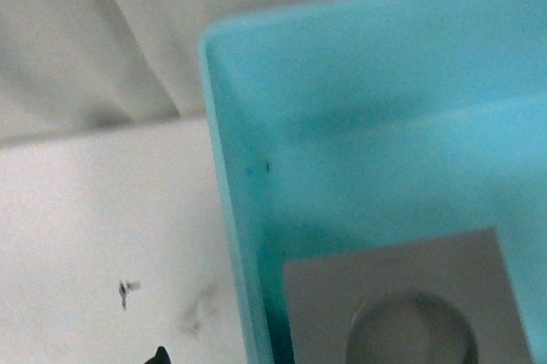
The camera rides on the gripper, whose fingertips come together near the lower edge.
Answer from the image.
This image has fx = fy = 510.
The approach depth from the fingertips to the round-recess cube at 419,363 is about 0.08 meters.
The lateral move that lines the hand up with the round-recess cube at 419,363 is 0.03 meters to the right.
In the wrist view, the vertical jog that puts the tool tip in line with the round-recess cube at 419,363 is 0.07 meters down.
